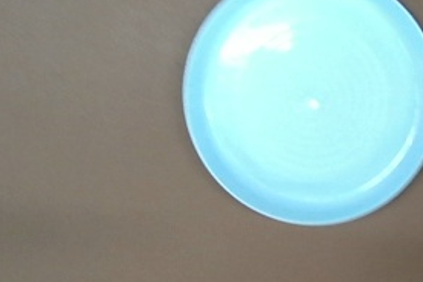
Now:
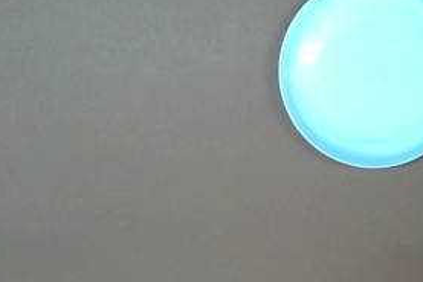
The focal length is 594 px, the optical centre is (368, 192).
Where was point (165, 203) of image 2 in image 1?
[40, 255]
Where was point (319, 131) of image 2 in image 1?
[240, 172]
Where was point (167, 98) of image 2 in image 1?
[41, 119]
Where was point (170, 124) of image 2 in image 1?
[45, 153]
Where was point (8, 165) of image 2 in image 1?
out of view
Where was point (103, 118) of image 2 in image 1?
out of view
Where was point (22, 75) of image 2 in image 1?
out of view
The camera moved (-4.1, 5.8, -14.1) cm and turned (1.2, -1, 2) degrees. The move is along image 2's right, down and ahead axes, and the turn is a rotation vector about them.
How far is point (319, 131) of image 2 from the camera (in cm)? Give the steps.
In image 1: (240, 172)
Lens distortion: small
With the camera's turn undone = (240, 172) rotated by (-1.2, 1, -2) degrees = (250, 189)
Disparity in x = 250 - 319 = -69 px
Pixels from centre = 250 - 368 = -118 px
Depth = (focal length * move right - pixels from centre * move ahead) / disparity = (594 * (-4.1) - (-118) * (-14.1)) / (-69) = (-2435.4 - 1663.8) / (-69) = -4099.2 / (-69) = 59.4 cm
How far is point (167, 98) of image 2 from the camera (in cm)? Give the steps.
In image 1: (41, 119)
Lens distortion: small
With the camera's turn undone = (41, 119) rotated by (-1.2, 1, -2) degrees = (53, 143)
Disparity in x = 53 - 167 = -114 px
Pixels from centre = 53 - 368 = -315 px
Depth = (focal length * move right - pixels from centre * move ahead) / disparity = (594 * (-4.1) - (-315) * (-14.1)) / (-114) = (-2435.4 - 4441.5) / (-114) = -6876.9 / (-114) = 60.3 cm
